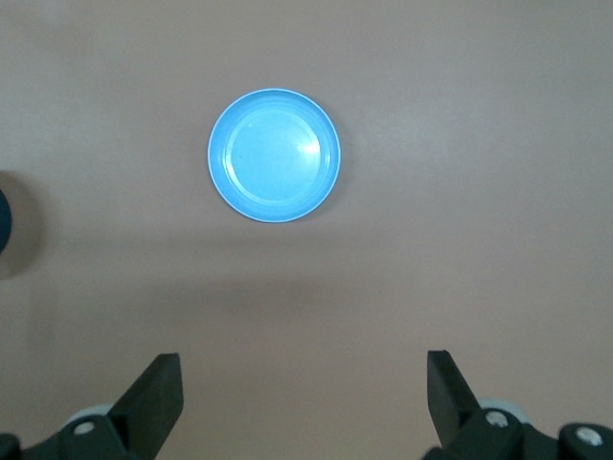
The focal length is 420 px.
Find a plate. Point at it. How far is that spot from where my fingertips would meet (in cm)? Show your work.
Where the fingertips would meet: at (304, 358), depth ~ 16.4 cm
Plate: at (272, 153), depth ~ 63.1 cm
Forward = object depth - fingertip depth = 63.1 - 16.4 = 46.7 cm
Right of the fingertips ~ -7.8 cm
Down from the fingertips ~ -14.0 cm
Straight-line distance = sqrt(forward**2 + right**2 + down**2) = sqrt(46.7**2 + (-7.8)**2 + (-14.0)**2) = 49.4 cm
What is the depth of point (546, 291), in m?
0.647
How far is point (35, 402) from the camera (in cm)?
67.5
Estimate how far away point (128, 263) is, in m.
0.656
